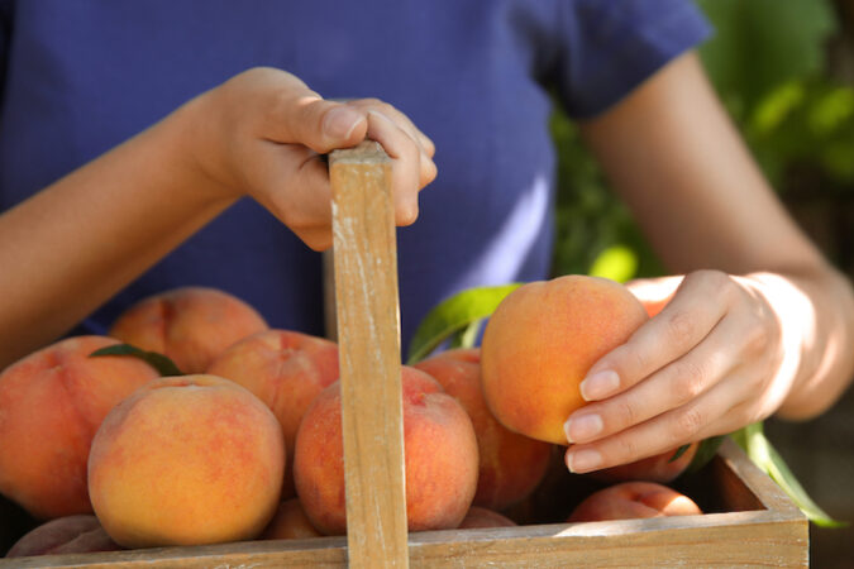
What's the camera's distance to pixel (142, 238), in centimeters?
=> Roughly 63 cm.
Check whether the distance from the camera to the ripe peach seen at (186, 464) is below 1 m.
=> Yes.
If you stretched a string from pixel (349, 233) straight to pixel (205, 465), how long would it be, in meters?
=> Roughly 0.12 m.
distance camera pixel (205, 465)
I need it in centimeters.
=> Roughly 54 cm.
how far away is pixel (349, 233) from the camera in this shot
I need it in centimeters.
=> Roughly 49 cm.
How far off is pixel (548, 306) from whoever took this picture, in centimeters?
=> Roughly 59 cm.
